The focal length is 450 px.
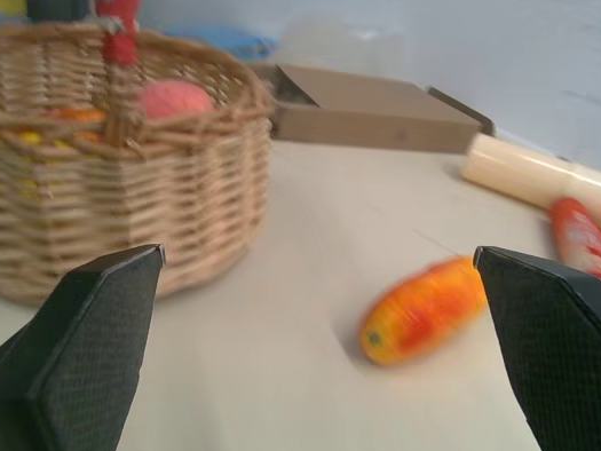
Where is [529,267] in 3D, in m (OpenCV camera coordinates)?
(0.041, 0.007, 0.081)

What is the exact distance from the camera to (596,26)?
0.60 meters

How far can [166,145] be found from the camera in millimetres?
188

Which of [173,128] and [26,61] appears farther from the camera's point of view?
[26,61]

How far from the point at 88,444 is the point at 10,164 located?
0.492ft

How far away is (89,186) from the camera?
0.18m

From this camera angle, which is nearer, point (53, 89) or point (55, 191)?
point (55, 191)

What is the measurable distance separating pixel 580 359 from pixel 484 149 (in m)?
0.46

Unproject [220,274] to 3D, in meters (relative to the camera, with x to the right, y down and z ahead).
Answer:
(-0.045, 0.027, 0.250)

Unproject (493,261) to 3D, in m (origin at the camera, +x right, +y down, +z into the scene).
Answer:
(0.041, 0.008, 0.096)

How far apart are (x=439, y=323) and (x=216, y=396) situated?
0.373 ft

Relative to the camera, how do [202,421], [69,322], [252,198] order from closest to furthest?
1. [69,322]
2. [202,421]
3. [252,198]

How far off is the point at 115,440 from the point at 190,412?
0.12 meters

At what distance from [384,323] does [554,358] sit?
0.15m

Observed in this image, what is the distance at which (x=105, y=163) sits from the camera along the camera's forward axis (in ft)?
0.59

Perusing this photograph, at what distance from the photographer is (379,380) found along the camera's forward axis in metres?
0.21

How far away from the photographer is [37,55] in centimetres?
30.9

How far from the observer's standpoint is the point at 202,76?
321 millimetres

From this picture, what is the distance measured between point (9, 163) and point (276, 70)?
478 mm

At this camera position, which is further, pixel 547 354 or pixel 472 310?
pixel 472 310

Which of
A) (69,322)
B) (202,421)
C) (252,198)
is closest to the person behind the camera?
(69,322)

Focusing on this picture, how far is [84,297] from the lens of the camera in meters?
0.07

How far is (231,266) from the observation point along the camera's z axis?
0.26 m
